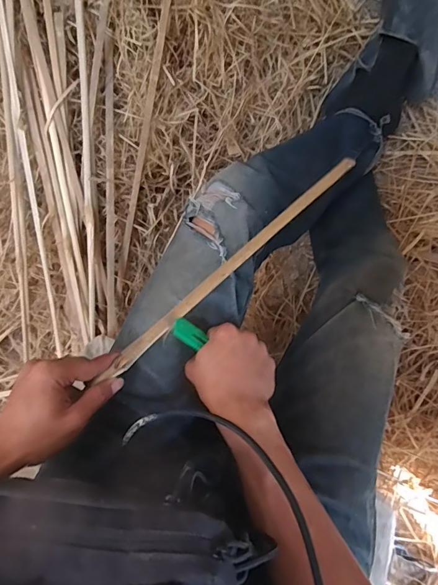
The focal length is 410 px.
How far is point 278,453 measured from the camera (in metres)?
0.41

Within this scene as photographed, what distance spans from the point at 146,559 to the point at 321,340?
0.36m

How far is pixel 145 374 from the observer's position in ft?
1.54

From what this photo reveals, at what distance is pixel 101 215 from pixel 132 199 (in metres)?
0.06

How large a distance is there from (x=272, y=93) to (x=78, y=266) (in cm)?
51.5

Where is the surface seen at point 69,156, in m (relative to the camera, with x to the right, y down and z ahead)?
(-0.262, -0.238, 0.719)

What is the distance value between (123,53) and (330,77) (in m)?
0.45

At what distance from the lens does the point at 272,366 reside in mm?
475

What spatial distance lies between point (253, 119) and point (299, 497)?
71.5 cm

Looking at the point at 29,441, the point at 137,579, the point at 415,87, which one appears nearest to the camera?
the point at 137,579

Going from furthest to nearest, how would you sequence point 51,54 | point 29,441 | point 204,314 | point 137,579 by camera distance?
point 51,54, point 204,314, point 29,441, point 137,579

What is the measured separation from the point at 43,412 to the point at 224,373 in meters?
0.18

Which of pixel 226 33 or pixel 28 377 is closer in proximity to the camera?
pixel 28 377

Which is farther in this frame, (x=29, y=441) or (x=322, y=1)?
(x=322, y=1)

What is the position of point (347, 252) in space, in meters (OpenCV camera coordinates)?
(0.193, -0.060, 0.616)

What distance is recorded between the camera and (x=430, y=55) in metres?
0.73

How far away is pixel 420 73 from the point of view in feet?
2.47

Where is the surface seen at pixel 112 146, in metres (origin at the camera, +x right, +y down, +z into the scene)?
(-0.188, -0.257, 0.723)

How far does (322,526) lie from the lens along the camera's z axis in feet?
1.20

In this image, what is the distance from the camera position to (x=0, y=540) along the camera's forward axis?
26.9 cm

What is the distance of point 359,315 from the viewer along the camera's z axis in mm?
546

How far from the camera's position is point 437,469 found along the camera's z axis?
0.70 metres
